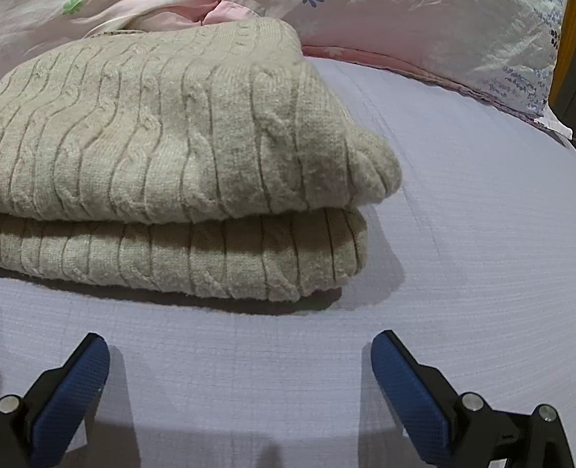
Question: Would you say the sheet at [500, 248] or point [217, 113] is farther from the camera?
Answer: The sheet at [500, 248]

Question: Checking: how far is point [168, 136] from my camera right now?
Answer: 10.0 centimeters

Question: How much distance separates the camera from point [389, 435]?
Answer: 9.4 centimeters

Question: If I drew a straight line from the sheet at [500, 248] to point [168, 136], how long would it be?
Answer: 18.0 centimeters

